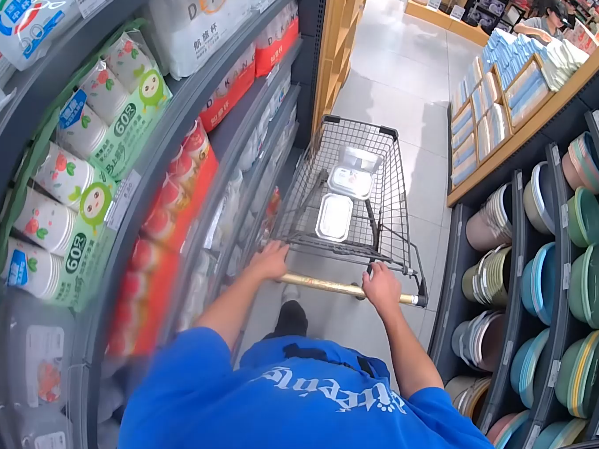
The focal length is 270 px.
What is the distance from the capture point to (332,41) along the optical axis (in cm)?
107.1

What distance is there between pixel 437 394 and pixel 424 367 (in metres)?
0.077

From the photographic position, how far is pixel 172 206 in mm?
569

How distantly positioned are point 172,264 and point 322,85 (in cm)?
119.0

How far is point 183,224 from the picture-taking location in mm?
630

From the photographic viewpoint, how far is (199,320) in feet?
1.582

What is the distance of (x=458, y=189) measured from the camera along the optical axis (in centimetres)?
173.7

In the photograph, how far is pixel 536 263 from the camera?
83.4 centimetres

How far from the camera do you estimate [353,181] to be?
1313 mm

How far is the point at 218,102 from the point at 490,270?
1.480m

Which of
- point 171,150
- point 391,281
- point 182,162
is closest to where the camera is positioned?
point 171,150

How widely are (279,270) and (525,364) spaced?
108.2 cm

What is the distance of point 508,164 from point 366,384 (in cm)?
148.8

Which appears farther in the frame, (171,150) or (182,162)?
(182,162)

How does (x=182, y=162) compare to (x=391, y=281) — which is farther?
(x=391, y=281)

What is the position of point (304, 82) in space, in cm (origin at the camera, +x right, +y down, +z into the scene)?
(1.5, -72.5, 125.3)

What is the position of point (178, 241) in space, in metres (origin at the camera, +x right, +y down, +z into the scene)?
(-0.301, 0.040, 0.628)

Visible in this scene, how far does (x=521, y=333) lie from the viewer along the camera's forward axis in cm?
92.1

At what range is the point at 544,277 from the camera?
2.553 ft

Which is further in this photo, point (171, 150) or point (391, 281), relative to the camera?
point (391, 281)

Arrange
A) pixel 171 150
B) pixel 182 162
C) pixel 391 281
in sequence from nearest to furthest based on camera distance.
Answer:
pixel 171 150 → pixel 182 162 → pixel 391 281

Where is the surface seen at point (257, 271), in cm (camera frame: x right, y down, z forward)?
(-10.0, 11.1, 62.7)

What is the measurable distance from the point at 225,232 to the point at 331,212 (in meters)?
0.525
